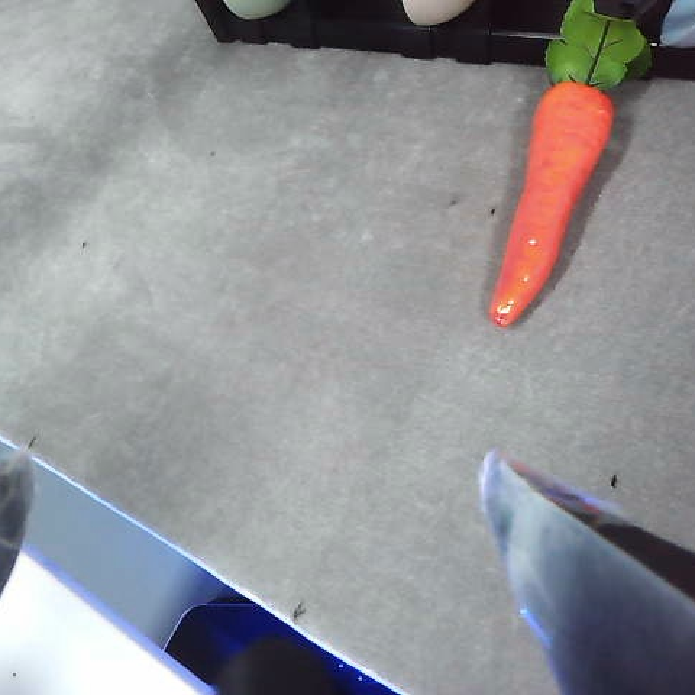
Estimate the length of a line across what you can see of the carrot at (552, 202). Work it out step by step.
True size ≈ 12.4 cm
Endpoints: (526, 307), (582, 84)
Apparent size = √((582 − 526)² + (307 − 84)²) = 230 px
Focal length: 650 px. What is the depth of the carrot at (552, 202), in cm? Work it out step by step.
Depth = focal length × true size ÷ apparent size = 650 × 12.4 ÷ 230 = 35.0 cm
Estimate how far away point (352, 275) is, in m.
0.402
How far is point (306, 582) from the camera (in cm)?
33.6
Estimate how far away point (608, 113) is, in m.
0.349
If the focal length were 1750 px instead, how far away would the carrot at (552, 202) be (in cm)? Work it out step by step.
Depth = focal length × true size ÷ apparent size = 1750 × 12.4 ÷ 230 = 94.3 cm
